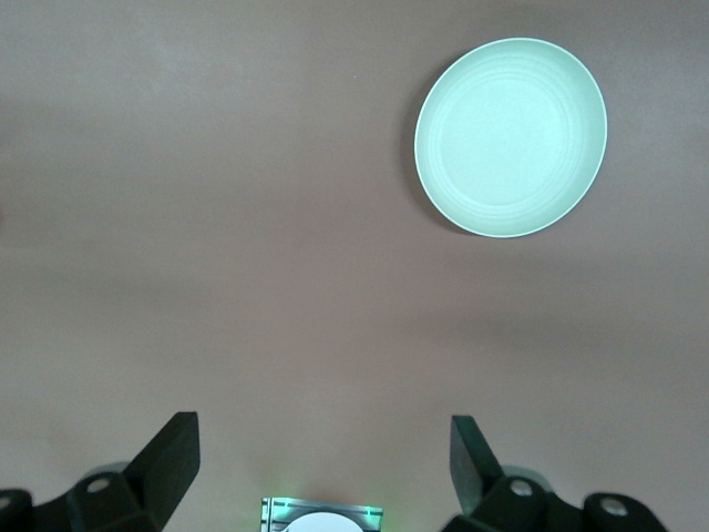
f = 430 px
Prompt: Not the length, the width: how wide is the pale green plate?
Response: Around 22.9 cm.

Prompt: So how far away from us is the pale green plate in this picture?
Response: Around 51.8 cm.

